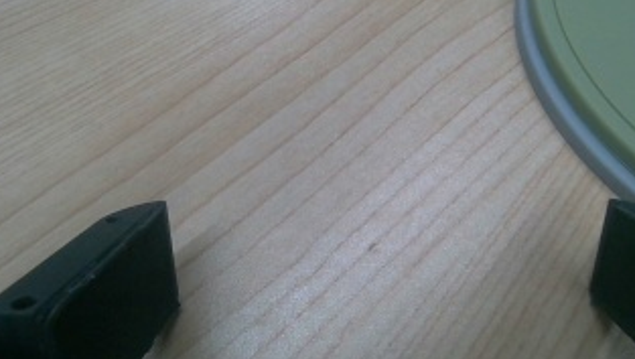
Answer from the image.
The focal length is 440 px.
Camera distance of pixel 358,232? -> 10.3cm
Is pixel 120,278 nearer to the camera than pixel 299,337, or the other way round? -> Pixel 120,278
i need the depth for pixel 315,230 -> 10.3cm
Could you check which is nearer to the camera, pixel 530,301 or pixel 453,45? -> Pixel 530,301
